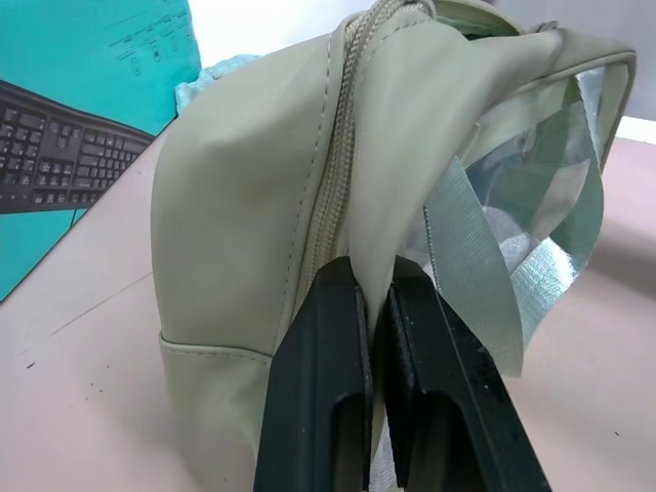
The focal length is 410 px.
(1) How far apart, point to point, are pixel (x=592, y=452) and the zipper at (x=333, y=195)?
Solution: Roughly 0.180 metres
(2) How much distance separates the camera from the zipper at (x=333, y=195)?
Solution: Roughly 0.096 metres
(3) Determine whether pixel (x=592, y=452) is positioned at a distance of less than 0.08 metres from the camera.
Solution: No
(4) Judging from the image, how far is pixel (x=577, y=312) from pixel (x=132, y=425)?
Solution: Roughly 0.259 metres
(5) pixel (x=16, y=212) vs pixel (x=148, y=75), which is further away
Solution: Pixel (x=148, y=75)
(6) Determine whether pixel (x=541, y=418) or pixel (x=577, y=312) is closer to the camera.
Solution: Pixel (x=541, y=418)
